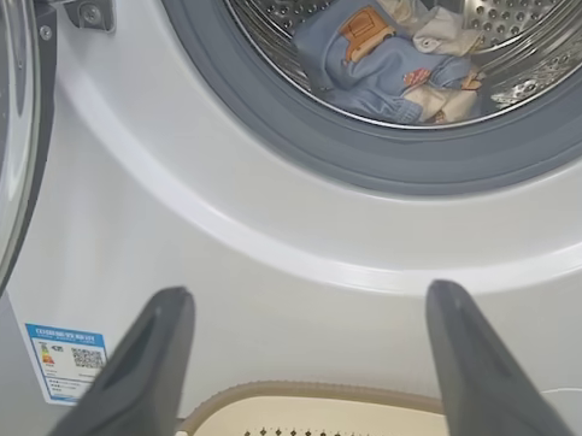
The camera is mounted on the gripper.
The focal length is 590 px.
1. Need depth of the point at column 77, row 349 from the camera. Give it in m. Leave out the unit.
0.517
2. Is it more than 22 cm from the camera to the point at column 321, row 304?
Yes.
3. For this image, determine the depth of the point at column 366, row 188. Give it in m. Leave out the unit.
0.396
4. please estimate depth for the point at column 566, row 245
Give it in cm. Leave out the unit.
40.1
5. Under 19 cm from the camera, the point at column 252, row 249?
No.
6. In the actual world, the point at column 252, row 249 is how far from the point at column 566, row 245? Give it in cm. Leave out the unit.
21.9
